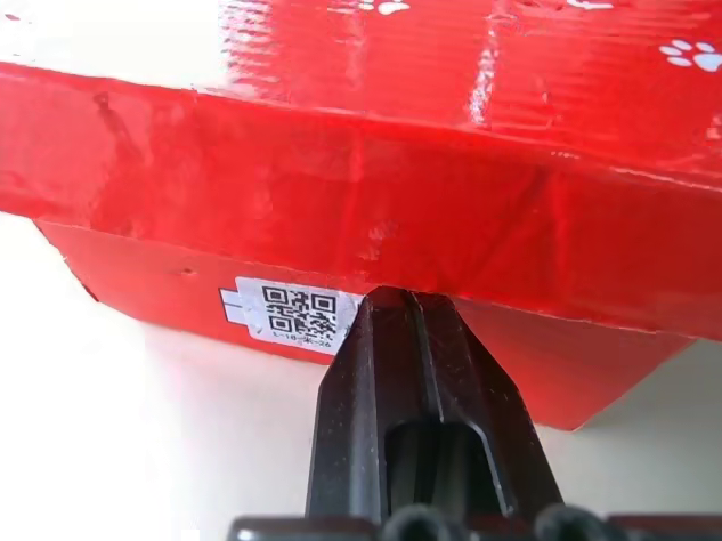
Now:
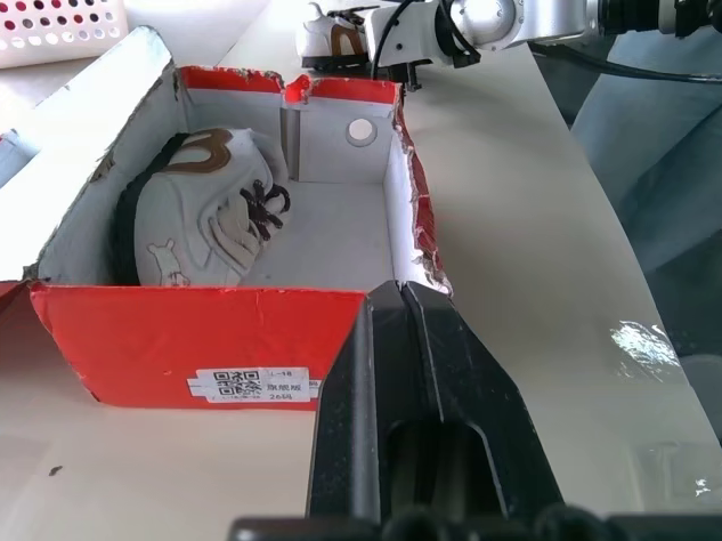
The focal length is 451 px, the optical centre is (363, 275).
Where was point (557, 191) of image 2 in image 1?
out of view
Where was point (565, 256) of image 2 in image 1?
out of view
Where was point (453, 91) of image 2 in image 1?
out of view
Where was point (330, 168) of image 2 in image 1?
out of view
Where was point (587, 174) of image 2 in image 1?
out of view
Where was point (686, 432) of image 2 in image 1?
out of view
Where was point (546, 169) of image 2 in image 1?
out of view
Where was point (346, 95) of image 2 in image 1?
out of view
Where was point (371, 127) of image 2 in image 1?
out of view
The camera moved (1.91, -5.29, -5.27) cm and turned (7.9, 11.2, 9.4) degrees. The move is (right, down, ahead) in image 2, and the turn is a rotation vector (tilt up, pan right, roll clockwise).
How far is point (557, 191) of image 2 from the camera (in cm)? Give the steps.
In image 1: out of view, so can't triangulate
Depth by eye ≈ 34.4 cm
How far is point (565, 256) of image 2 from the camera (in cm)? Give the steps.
In image 1: out of view, so can't triangulate
Depth by eye ≈ 29.2 cm
